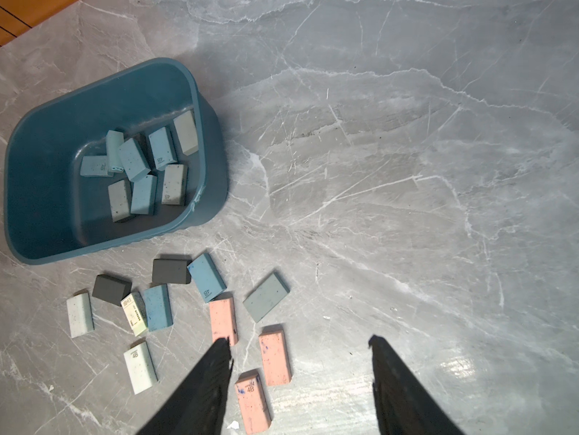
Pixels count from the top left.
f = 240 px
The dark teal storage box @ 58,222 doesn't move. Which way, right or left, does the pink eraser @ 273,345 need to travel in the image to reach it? left
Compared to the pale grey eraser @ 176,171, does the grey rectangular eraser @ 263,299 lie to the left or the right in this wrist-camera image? right
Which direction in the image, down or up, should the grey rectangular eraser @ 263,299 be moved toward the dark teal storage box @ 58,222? up
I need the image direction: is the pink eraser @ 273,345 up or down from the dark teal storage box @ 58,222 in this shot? down
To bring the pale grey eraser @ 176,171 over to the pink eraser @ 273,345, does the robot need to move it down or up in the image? down
